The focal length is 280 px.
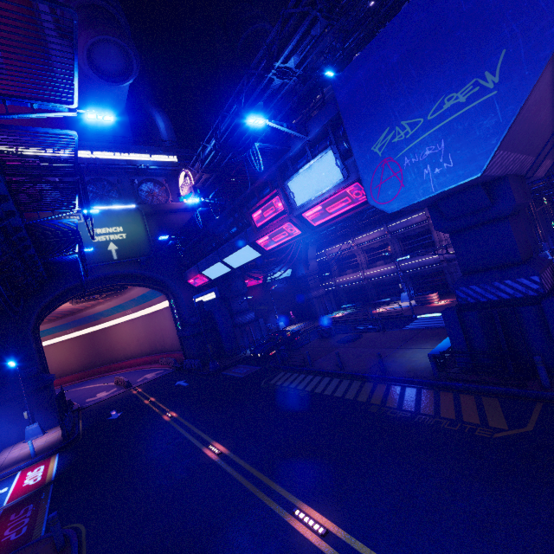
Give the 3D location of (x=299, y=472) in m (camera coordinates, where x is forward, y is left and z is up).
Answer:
(9.09, -0.75, -6.41)

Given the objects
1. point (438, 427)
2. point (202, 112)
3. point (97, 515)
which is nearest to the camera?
point (438, 427)

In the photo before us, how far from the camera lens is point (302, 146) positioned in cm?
1407

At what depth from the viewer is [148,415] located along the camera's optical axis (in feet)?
63.6

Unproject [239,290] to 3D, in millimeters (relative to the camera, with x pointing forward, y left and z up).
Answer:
(32906, 4473, -1594)

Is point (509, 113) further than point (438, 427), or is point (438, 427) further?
point (438, 427)

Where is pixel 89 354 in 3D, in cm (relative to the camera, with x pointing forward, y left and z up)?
(4928, 3334, -1378)

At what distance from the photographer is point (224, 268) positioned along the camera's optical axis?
81.7 ft

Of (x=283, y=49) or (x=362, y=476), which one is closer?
(x=362, y=476)

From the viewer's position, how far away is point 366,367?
1580 centimetres

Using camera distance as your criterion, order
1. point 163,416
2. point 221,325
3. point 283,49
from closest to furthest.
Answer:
point 163,416, point 283,49, point 221,325

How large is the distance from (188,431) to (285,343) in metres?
13.0

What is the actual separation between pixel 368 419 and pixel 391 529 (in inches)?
187

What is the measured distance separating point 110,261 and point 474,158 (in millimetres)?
29098

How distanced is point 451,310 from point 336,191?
736cm

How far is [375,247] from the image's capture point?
116 ft

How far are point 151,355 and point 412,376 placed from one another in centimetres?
3991

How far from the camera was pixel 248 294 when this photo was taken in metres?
37.2

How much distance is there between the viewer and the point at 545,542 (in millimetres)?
5215

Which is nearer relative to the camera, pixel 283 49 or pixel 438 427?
pixel 438 427

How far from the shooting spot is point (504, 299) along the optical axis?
11.1 meters

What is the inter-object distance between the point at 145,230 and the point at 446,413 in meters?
29.8

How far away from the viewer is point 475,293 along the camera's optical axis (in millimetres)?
11789
